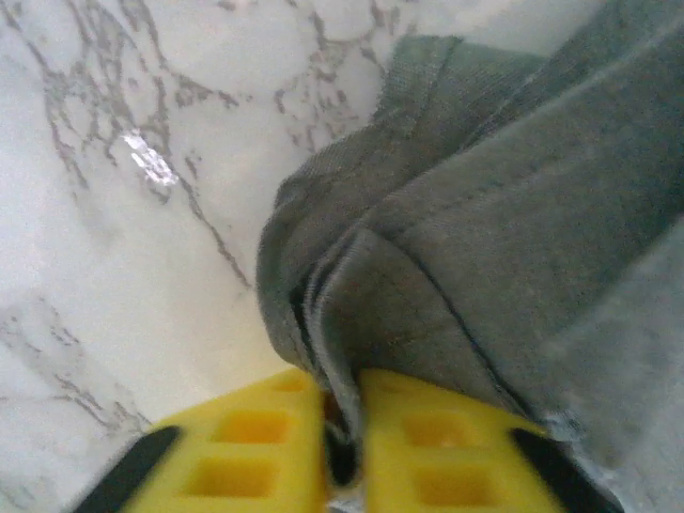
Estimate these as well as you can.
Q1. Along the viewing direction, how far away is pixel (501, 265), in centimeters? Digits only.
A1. 7.7

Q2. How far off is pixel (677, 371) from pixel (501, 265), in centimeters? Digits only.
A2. 4.4

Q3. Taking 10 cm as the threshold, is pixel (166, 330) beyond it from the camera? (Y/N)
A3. N

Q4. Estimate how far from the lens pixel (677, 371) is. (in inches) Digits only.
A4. 3.3

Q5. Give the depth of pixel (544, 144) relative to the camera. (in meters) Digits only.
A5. 0.069

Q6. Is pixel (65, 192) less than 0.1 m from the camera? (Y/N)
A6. Y

